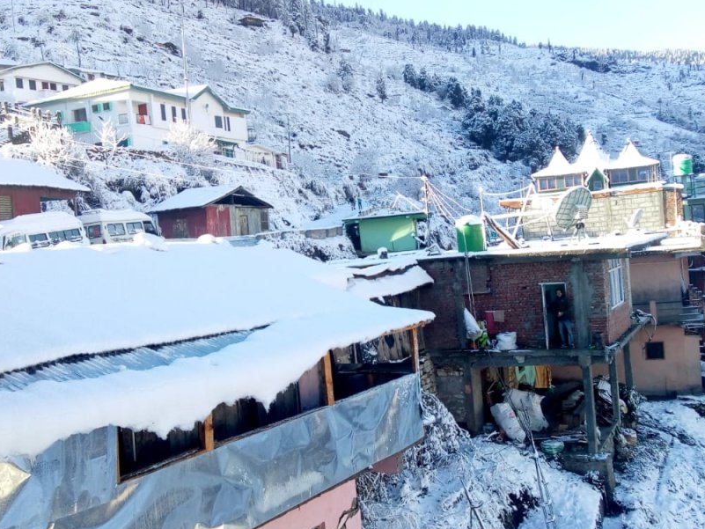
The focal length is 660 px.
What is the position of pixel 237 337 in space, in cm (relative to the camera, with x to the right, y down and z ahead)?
(-137, 87, 780)

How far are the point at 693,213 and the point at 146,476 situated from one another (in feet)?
121

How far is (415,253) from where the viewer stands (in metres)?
20.6

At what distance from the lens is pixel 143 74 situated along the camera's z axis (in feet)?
203

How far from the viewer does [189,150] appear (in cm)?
4184

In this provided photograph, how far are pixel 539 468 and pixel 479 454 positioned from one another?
1.69m

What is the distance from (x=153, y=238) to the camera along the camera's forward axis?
10.3 m

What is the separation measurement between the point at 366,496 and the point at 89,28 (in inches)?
2671

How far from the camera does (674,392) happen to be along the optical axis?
24629 mm

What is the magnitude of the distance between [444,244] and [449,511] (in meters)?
28.5

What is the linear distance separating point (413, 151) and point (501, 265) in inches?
2025

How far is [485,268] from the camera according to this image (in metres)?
18.0

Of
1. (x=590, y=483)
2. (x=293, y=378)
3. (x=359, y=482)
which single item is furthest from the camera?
(x=590, y=483)

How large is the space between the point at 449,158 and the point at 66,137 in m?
40.8

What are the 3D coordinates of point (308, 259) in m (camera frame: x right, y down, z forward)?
(-0.84, -0.10, 12.45)

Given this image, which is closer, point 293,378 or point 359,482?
point 293,378

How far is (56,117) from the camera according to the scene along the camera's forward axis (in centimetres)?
4147

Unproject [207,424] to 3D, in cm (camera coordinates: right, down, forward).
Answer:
(-149, 164, 670)

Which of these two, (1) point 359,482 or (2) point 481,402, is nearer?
(1) point 359,482

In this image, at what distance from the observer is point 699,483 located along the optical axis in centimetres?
1771

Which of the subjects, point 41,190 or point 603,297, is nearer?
point 603,297

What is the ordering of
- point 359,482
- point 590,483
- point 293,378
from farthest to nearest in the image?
point 590,483 → point 359,482 → point 293,378

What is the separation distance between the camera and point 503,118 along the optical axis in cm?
7258
